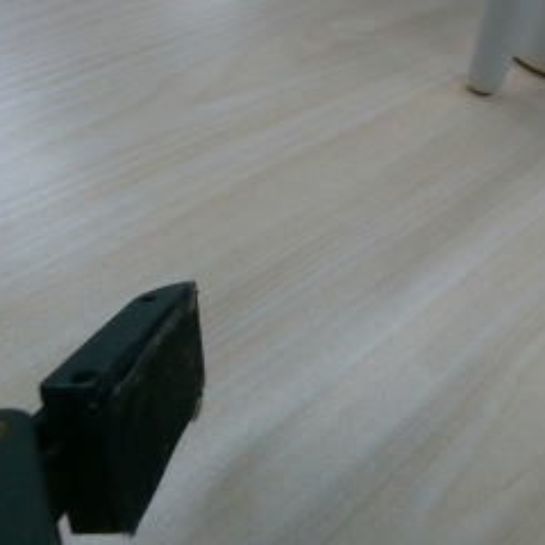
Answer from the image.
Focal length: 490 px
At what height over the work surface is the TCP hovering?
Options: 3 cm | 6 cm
3 cm
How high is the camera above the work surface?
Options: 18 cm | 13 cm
13 cm
